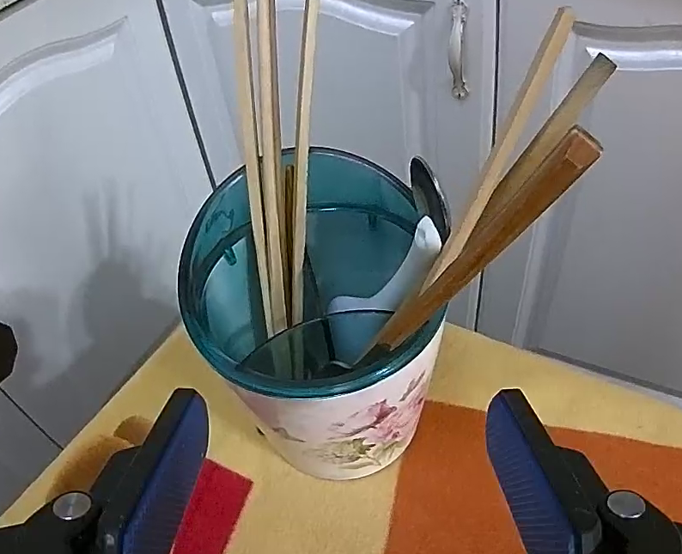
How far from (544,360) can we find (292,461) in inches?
6.78

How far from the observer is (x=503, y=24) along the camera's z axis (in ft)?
1.471

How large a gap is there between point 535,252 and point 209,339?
1.661 feet

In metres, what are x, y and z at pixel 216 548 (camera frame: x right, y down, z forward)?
(-0.069, 0.152, 0.263)

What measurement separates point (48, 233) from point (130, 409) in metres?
0.372

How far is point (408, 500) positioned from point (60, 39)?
23.36 inches

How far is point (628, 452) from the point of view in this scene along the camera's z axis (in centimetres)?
26.9

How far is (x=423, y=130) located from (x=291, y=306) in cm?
37.7

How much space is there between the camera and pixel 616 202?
0.516m

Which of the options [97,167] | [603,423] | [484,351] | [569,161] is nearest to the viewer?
[569,161]

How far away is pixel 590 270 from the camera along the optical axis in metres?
0.598

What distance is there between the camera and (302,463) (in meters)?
0.274

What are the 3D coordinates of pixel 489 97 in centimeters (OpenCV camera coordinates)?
(15.4, -18.5, 51.1)

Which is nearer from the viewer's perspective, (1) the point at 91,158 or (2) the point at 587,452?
(2) the point at 587,452

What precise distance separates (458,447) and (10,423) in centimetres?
61.2

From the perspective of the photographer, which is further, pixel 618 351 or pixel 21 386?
pixel 618 351

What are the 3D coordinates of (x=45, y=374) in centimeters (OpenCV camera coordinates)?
(-40.8, 13.6, 64.3)

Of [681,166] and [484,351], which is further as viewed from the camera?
[681,166]

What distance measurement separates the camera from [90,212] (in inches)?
25.51

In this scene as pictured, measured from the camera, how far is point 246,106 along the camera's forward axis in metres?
0.238

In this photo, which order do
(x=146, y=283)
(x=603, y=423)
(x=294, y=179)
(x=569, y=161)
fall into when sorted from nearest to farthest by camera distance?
(x=569, y=161), (x=294, y=179), (x=603, y=423), (x=146, y=283)

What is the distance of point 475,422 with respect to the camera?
0.302 m

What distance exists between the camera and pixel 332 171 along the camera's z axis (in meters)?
0.264
